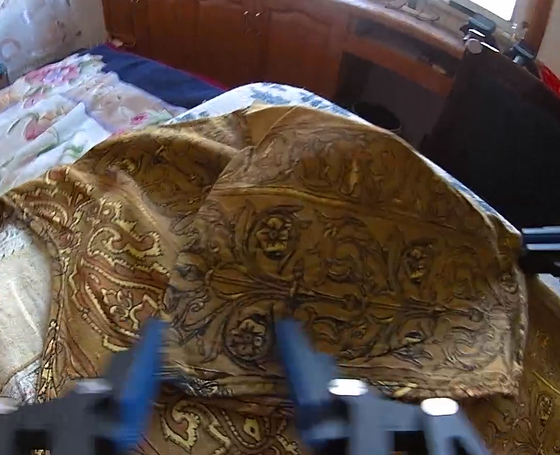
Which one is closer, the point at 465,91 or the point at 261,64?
the point at 465,91

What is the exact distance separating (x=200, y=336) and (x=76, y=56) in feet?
4.060

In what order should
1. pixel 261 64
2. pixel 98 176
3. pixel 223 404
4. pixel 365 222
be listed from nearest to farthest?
pixel 223 404 < pixel 365 222 < pixel 98 176 < pixel 261 64

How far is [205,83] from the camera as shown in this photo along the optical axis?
784 millimetres

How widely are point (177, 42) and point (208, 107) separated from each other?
4.646 feet

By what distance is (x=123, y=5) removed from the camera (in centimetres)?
127.5

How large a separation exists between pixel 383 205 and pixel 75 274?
0.136 meters

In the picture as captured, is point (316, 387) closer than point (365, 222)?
Yes

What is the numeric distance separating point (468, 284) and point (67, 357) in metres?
0.171

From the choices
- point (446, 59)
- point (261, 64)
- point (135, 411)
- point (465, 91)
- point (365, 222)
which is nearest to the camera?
point (135, 411)

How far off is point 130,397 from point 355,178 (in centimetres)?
10.9

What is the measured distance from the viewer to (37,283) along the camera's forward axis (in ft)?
0.374

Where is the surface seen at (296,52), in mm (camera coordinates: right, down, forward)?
(86, -659, 1082)

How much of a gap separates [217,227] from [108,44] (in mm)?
1269

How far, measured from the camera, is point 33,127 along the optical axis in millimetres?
598

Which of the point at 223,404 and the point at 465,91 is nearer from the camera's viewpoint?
the point at 223,404

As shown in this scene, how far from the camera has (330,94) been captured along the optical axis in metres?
1.139

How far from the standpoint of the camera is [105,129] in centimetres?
61.4

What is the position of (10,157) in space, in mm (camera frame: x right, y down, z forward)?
(-594, -176, 522)

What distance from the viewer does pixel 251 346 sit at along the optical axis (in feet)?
0.342

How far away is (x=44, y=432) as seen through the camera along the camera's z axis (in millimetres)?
46

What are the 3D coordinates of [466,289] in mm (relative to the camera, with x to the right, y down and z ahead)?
(84, 25, 123)

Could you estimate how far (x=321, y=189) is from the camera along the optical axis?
125 millimetres
